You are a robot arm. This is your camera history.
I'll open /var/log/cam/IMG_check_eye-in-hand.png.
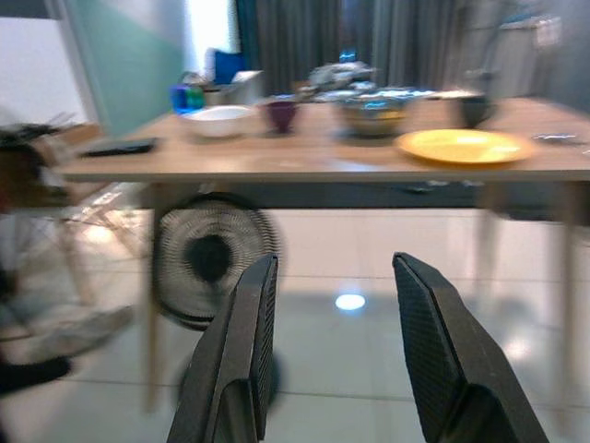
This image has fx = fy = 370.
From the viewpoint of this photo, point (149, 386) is 992mm away.
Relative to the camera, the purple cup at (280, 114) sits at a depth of 878mm.
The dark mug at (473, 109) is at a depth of 829mm.
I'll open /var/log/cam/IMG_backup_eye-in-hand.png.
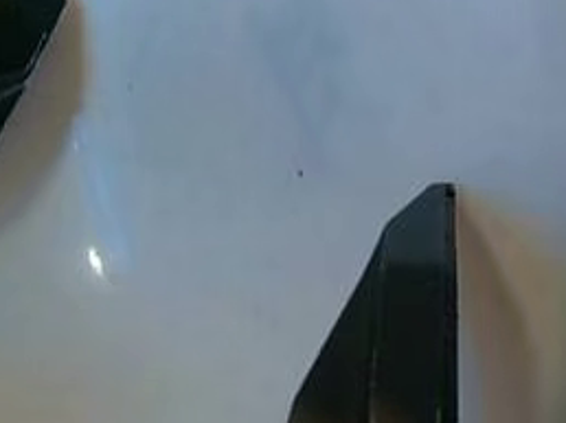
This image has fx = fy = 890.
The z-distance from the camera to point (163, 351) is 148mm.
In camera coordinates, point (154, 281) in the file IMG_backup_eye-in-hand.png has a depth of 151mm.
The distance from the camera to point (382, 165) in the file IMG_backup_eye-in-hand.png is 110mm.
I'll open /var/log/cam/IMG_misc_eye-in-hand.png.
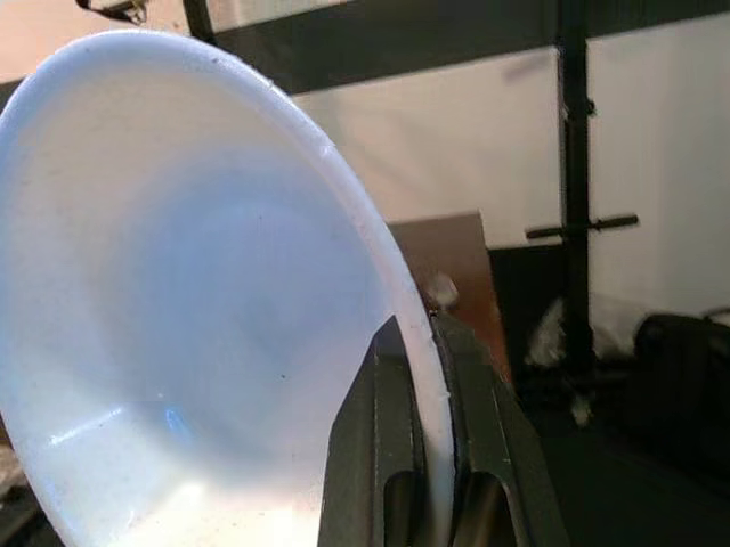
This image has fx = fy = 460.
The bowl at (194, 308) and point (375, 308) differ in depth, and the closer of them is point (375, 308).
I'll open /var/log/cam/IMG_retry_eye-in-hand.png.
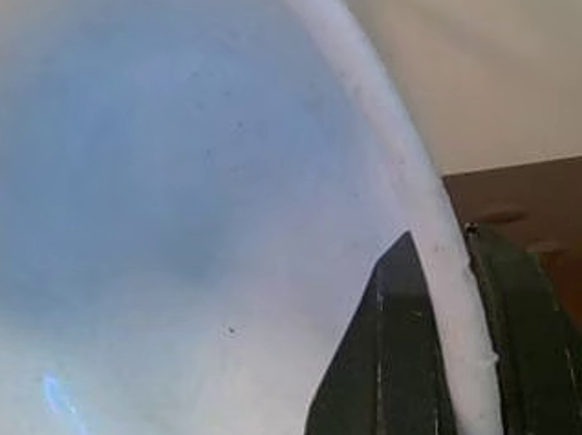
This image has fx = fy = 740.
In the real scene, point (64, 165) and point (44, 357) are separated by 40mm, point to point.
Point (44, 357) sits 155mm from the camera.
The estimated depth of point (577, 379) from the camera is 68mm.
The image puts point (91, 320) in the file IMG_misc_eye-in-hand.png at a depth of 144mm.
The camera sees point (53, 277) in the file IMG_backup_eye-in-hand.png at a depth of 158mm.
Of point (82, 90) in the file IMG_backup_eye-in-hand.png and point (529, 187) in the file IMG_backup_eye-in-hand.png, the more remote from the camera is point (82, 90) in the file IMG_backup_eye-in-hand.png.
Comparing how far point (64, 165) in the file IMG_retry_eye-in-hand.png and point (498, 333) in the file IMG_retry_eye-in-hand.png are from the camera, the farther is point (64, 165) in the file IMG_retry_eye-in-hand.png.
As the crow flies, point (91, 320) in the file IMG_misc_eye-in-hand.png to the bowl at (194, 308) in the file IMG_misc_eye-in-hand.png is 34mm.
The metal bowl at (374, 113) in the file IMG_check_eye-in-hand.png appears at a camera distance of 806mm.
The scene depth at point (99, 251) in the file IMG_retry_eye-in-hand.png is 146mm.
